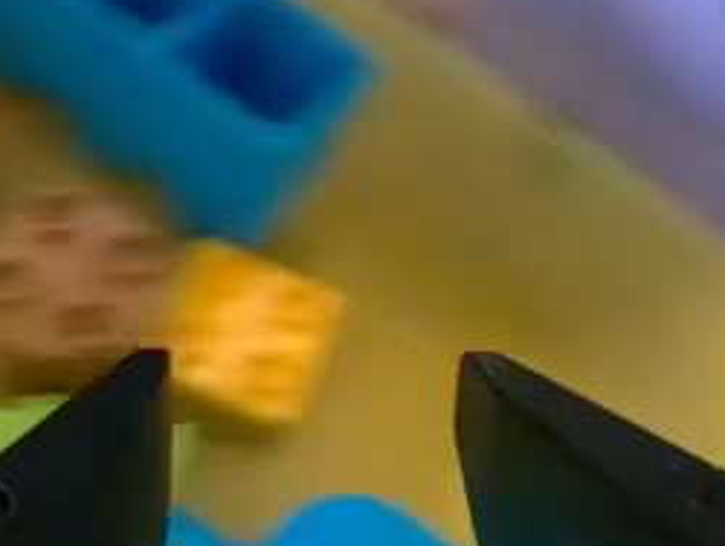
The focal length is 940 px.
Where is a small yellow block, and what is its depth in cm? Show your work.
Location: (253, 323)
Edge pixels: (219, 416), (270, 262)
Span in pixels = √((270 - 219)² + (416 - 262)²) = 162 px
Real span ≈ 3.4 cm
Distance from the camera = focal length · real span / span in pixels = 940 · 3.4 / 162 = 19.7 cm
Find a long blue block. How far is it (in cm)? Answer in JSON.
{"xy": [126, 21], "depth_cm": 18.1}
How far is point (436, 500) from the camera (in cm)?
20.3
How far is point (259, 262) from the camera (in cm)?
20.2
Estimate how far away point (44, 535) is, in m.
0.064
